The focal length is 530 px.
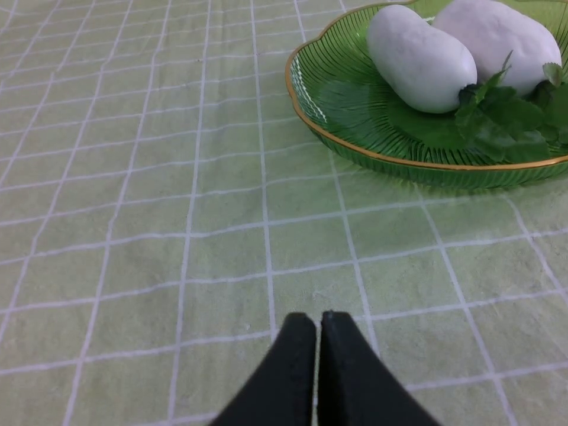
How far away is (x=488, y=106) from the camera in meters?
0.34

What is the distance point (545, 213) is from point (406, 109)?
13.5cm

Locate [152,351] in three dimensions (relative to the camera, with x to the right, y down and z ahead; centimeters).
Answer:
(-6.4, 6.8, 26.4)

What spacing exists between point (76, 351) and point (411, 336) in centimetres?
16.5

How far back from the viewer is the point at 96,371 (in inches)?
10.27

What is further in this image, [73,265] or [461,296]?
[73,265]

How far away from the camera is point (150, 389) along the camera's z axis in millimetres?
249

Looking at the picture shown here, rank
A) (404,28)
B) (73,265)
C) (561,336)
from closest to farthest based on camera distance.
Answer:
(561,336), (73,265), (404,28)

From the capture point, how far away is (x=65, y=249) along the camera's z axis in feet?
1.08

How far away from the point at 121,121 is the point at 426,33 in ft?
0.80

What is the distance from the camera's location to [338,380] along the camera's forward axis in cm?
8.7

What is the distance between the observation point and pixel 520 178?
29.4 centimetres

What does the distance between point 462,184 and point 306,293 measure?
112 mm

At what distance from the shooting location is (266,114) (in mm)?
418

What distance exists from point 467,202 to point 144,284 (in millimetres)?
191

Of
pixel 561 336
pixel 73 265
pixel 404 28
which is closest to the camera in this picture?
pixel 561 336

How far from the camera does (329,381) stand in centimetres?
9.5

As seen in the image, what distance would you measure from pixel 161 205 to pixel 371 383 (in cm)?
28.1

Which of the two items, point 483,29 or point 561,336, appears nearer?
point 561,336

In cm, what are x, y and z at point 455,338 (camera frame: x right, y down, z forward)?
(8.0, 5.8, 24.5)

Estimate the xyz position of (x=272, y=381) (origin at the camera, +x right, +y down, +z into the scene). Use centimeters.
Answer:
(-0.2, 2.7, 8.5)

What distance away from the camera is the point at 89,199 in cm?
36.3

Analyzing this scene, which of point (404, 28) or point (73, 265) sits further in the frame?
point (404, 28)
